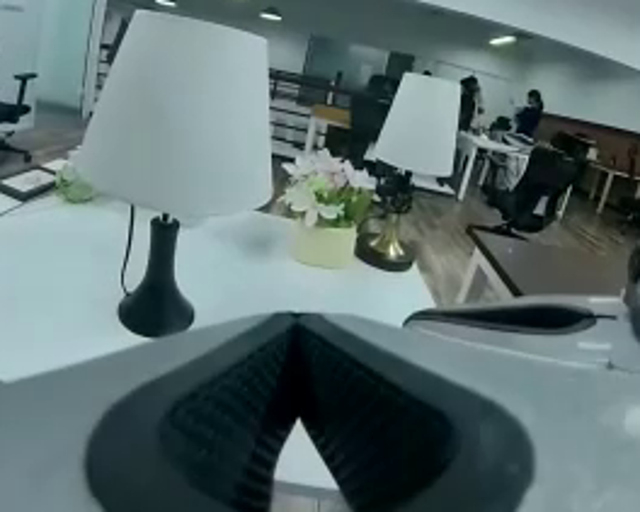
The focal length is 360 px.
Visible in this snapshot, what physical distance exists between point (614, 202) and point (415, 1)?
13.907 feet

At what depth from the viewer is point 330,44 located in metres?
3.685

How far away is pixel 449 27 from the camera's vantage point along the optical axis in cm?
364.5

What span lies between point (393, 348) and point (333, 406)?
2.6cm

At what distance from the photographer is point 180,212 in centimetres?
29.9

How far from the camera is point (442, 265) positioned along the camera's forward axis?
2581 mm

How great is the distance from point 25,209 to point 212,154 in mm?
484

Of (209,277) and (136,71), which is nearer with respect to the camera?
(136,71)

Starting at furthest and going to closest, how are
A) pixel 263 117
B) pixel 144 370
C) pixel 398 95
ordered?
pixel 398 95 > pixel 263 117 > pixel 144 370

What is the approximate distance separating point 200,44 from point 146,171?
0.119m

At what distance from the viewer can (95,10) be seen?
308.2 centimetres

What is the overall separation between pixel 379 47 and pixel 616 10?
2807mm

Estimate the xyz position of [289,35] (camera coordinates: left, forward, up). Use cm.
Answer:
(34.5, 384.6, 263.5)

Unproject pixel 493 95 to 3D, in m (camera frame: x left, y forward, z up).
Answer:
(-2.230, 4.080, 1.874)

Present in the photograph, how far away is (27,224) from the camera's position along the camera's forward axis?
506 millimetres

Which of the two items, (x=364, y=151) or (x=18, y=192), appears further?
(x=364, y=151)

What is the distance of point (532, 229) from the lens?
268.2 cm

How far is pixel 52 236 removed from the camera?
0.508 metres

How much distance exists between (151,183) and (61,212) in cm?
42.6

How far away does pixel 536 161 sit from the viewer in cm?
240.2

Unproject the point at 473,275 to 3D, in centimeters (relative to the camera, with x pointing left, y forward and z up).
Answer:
(-44.3, 106.5, -7.0)

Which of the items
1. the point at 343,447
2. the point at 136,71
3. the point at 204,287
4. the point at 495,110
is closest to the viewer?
the point at 343,447

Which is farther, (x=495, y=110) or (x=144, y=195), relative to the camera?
(x=495, y=110)
